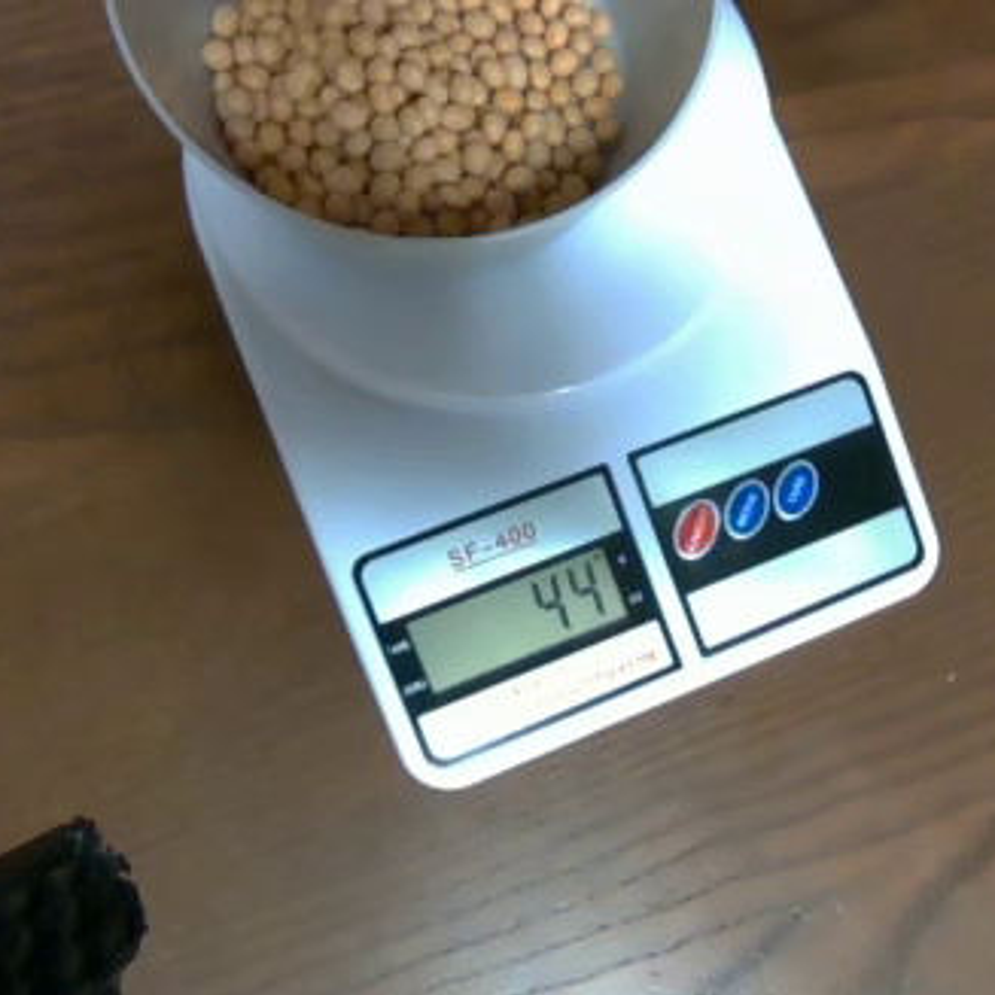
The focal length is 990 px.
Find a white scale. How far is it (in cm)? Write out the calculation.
Position in the image: (582, 421)
Endpoints: (285, 459), (825, 251)
Apparent size = √((825 - 285)² + (459 - 251)²) = 579 px
Physical size ≈ 14.9 cm
Depth = focal length × physical size / apparent size = 990 × 14.9 / 579 = 25.5 cm
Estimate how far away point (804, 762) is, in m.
0.27
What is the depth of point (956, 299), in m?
0.29
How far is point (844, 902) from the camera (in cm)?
26.8
